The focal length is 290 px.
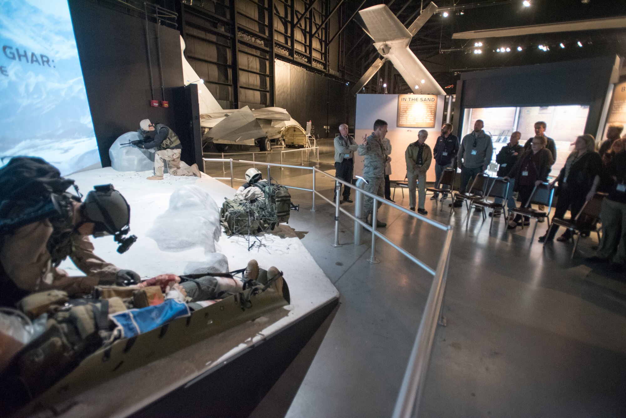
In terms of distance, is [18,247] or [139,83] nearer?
[18,247]

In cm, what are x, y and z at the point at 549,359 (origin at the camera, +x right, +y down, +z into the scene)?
(173, 110, 215)

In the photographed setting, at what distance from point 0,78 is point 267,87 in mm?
17648

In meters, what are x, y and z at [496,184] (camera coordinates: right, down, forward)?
(3.28, -0.44, 5.26)

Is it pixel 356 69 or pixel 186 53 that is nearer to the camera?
pixel 186 53

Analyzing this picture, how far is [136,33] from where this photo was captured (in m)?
6.79

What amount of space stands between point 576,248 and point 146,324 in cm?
500

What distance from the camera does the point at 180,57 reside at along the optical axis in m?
8.01

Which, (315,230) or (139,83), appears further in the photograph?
(139,83)

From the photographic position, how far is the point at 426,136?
5.22 m

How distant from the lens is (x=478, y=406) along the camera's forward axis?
1.79 m

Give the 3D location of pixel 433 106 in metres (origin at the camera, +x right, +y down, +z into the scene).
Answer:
(3.15, -2.67, 7.73)

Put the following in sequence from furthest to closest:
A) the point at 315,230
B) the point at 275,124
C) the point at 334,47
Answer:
1. the point at 334,47
2. the point at 275,124
3. the point at 315,230

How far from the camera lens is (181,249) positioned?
3.36 metres

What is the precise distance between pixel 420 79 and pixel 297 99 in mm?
15770

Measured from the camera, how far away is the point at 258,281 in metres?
2.54

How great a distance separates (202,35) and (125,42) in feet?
32.1

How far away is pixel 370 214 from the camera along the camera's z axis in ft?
16.5

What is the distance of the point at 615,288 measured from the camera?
3.11m

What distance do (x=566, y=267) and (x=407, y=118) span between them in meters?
5.41

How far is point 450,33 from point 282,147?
11.9m

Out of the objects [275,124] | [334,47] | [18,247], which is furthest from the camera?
[334,47]

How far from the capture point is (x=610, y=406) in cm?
180
